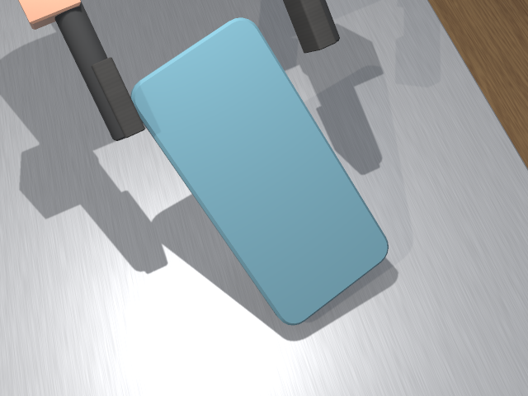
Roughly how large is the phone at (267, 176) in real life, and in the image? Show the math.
Real size ≈ 14.9 cm
Edge pixels: (184, 51), (343, 290)
Size in the image = √((343 - 184)² + (290 - 51)²) = 287 px
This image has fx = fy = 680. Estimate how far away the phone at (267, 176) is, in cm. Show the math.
Depth = focal length × real size / size in the image = 680 × 14.9 / 287 = 35.3 cm
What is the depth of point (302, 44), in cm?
35.4
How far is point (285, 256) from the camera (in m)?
0.353
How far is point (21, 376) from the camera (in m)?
0.358
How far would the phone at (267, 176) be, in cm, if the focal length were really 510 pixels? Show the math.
Depth = focal length × real size / size in the image = 510 × 14.9 / 287 = 26.5 cm
